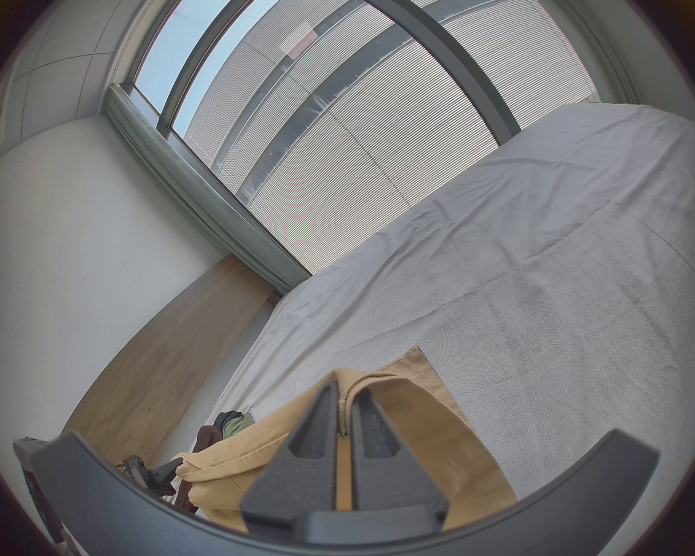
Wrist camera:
So which is further, the spot at (x=363, y=196) or the spot at (x=285, y=343)?

The spot at (x=363, y=196).

Give the depth of the spot at (x=388, y=195) relative to the camera. A rough figure will do.

Around 96 cm.

Depth-wise, which is further back, the spot at (x=511, y=192) or the spot at (x=499, y=306)?

The spot at (x=511, y=192).

Give the depth of the spot at (x=354, y=209) relative to the camera. A rough figure will do.

Around 103 cm.

What's the camera depth reading for the spot at (x=230, y=386)? A rough figure will do.

Around 70 cm.

Find the distance between the spot at (x=511, y=192) and the spot at (x=230, y=386). A rough figure will do.

Around 116 cm.

